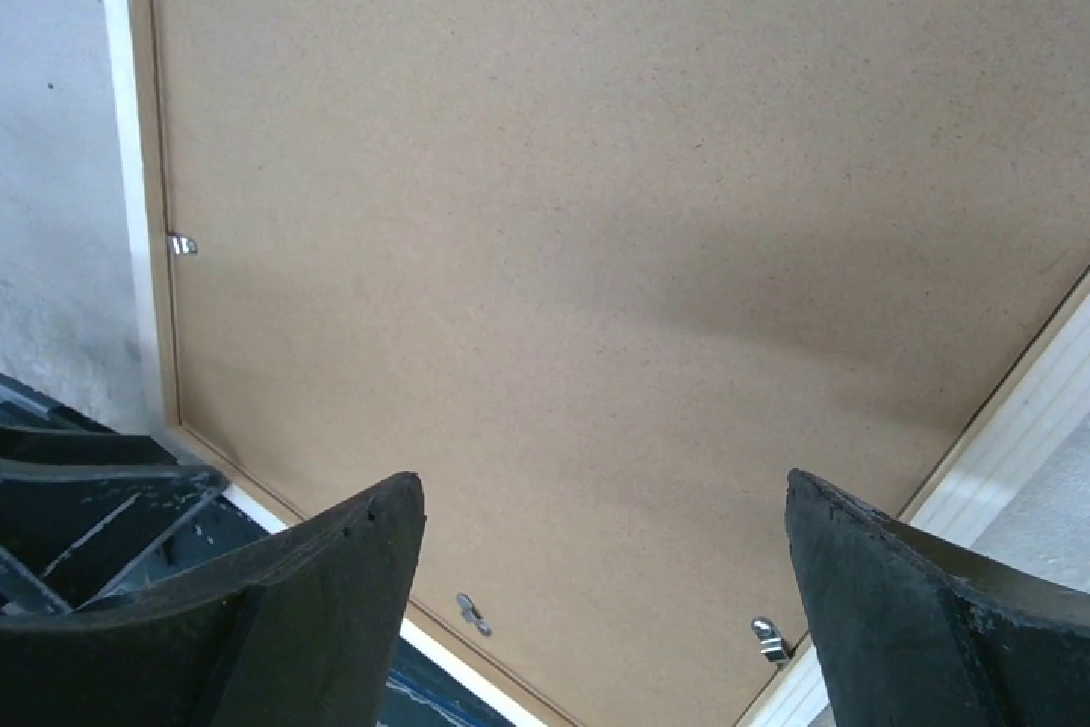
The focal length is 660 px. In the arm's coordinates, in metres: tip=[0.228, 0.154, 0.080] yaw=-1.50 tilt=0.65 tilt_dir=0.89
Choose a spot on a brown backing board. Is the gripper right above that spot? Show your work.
Brown backing board: pixel (644, 250)
Going straight down, the gripper lands at: (707, 387)
Gap right in the image ≈ -0.022 m
Gap up in the image ≈ 0.041 m
Image right, in the arm's axes = (cos(yaw), sin(yaw)) = (cos(-1.50), sin(-1.50)) = (0.071, -0.997)
Image up, in the arm's axes = (-sin(yaw), cos(yaw)) = (0.997, 0.071)
Move = gap right * image right + gap up * image up = -0.022 * (0.071, -0.997) + 0.041 * (0.997, 0.071) = (0.039, 0.025) m
Target = tip + move = (0.228, 0.154) + (0.039, 0.025) = (0.267, 0.179) m
Distance to move = sqrt(0.039^2 + 0.025^2) = 0.046 m
Lined up (within 0.02 m)? 0.046 >= 0.02, so no
